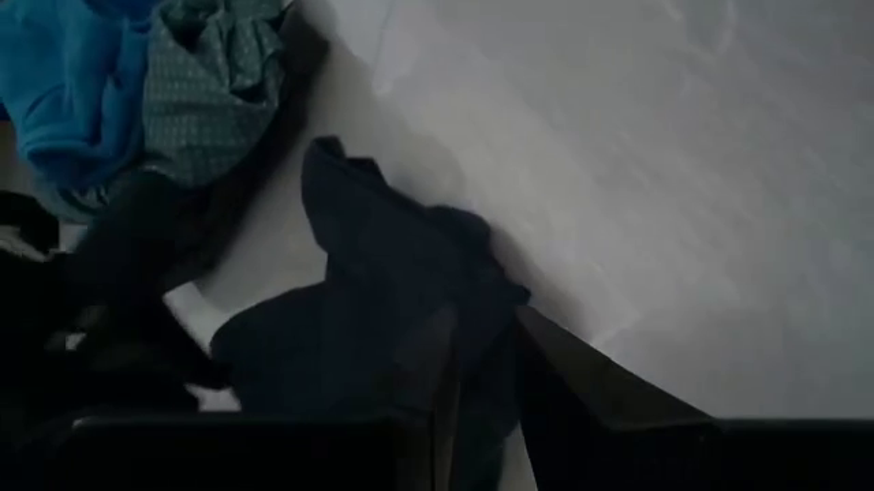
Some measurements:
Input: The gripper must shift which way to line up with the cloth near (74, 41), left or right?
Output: Left.
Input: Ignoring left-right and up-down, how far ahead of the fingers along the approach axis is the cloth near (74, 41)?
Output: 19.9 cm.
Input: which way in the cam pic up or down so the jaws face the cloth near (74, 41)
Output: Up.
